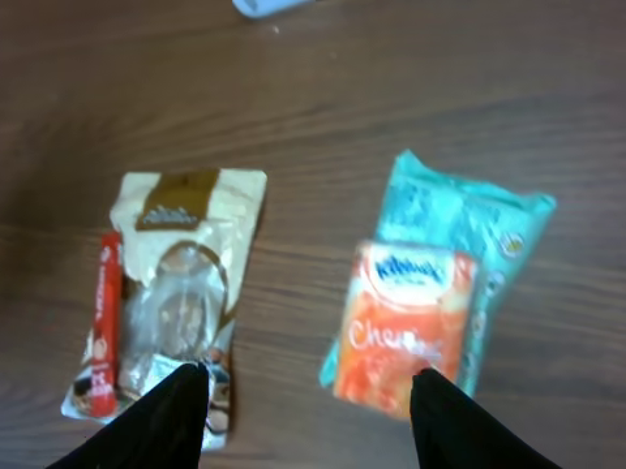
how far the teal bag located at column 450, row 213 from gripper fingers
0.132m.
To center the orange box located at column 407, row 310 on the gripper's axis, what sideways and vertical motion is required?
0.041m right and 0.035m down.
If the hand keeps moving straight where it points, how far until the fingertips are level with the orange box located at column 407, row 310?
0.080m.
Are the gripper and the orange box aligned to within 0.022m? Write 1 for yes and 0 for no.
0
